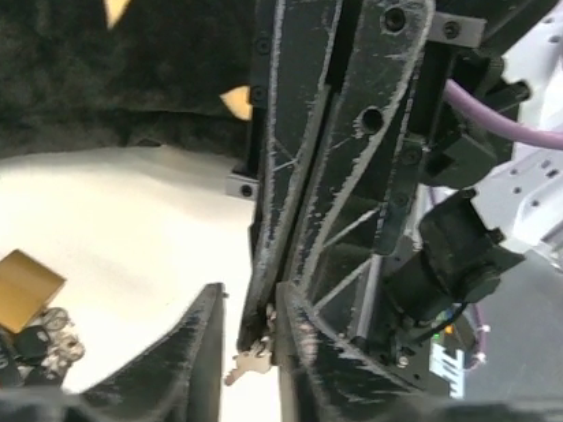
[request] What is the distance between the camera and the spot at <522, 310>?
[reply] It's about 69.9 cm away.
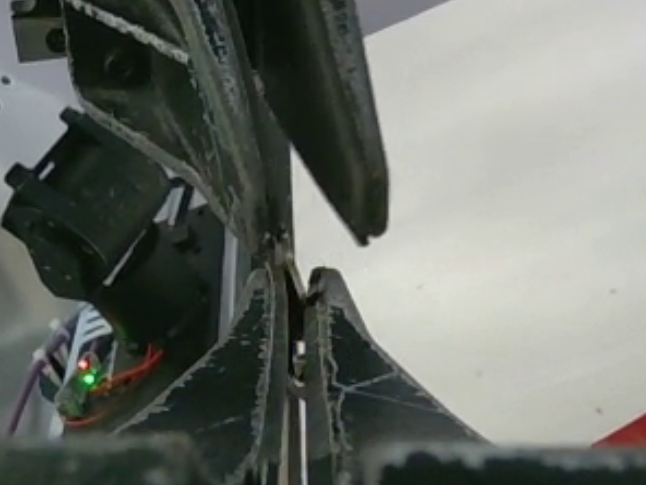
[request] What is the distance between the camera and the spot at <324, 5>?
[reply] It's about 14.4 cm away.
